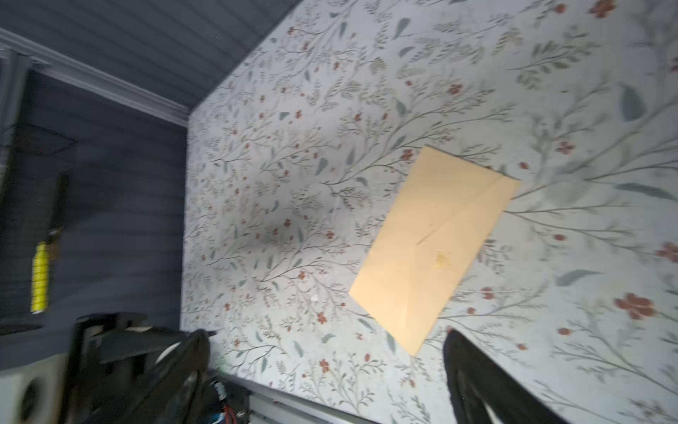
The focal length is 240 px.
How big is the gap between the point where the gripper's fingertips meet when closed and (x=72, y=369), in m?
0.223

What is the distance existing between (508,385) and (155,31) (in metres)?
0.829

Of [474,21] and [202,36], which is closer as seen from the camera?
[474,21]

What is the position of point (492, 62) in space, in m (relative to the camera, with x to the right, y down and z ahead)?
(0.189, -0.155, 0.271)

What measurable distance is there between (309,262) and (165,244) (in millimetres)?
589

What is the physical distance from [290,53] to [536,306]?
557 mm

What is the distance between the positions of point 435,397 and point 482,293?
124mm

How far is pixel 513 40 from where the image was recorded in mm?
260

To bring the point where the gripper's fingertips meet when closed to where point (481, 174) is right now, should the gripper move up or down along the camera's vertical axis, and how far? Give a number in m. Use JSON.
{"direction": "up", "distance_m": 0.084}

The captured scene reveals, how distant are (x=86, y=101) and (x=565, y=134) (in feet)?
3.364

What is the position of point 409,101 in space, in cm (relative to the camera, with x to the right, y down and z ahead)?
(11.4, -13.6, 32.8)

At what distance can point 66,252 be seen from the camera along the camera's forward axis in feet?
1.908

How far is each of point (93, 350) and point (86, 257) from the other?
0.600 metres

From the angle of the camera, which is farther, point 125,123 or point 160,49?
point 125,123

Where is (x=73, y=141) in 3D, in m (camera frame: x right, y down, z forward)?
(-0.561, -0.137, 0.526)

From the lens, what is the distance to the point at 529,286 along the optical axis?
0.752 feet

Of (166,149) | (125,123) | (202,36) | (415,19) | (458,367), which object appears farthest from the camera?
(166,149)

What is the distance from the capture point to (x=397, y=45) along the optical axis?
349mm

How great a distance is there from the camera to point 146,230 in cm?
71.8

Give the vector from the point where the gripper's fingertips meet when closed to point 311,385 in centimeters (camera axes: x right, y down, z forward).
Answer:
(-2.3, 21.2, 27.9)

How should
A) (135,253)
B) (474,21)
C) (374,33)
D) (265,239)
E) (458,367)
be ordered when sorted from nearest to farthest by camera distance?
(458,367), (474,21), (374,33), (265,239), (135,253)

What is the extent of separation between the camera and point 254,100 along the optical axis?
1.879ft

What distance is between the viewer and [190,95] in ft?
2.613

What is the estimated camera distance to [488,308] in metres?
0.247

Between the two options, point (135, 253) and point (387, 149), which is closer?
point (387, 149)

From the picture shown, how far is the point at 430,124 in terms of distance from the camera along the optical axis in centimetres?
30.7

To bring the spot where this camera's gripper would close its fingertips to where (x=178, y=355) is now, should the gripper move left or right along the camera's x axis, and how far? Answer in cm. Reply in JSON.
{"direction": "left", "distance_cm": 4.8}
